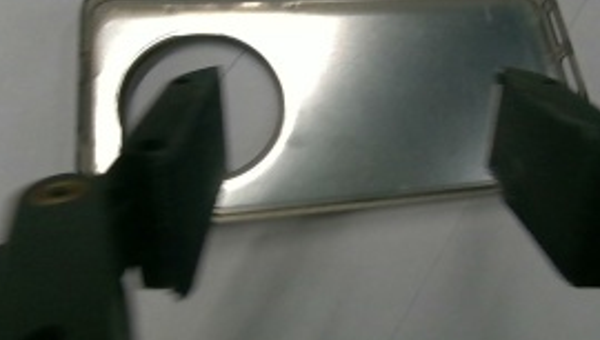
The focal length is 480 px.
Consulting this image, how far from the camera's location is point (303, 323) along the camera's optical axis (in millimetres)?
145

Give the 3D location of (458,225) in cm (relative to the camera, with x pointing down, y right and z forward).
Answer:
(1.8, 5.2, 15.5)

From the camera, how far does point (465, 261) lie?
5.99 inches

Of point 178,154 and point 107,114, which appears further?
point 107,114

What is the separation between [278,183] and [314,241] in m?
0.022

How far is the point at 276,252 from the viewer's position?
0.494ft

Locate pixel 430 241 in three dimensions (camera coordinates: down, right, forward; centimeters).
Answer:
(2.3, 4.2, 15.3)

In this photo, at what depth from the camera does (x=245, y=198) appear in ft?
0.507

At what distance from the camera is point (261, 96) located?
0.541 feet

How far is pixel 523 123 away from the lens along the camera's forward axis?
0.092m

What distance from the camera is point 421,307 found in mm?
148

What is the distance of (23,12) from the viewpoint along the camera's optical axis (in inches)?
6.65

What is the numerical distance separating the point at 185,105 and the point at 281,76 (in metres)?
0.076

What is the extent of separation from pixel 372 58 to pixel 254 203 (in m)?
0.066

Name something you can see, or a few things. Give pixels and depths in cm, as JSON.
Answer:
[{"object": "case", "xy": [381, 65], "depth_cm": 16.8}]

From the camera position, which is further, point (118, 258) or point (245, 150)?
point (245, 150)

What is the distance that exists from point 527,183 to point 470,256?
0.218 ft
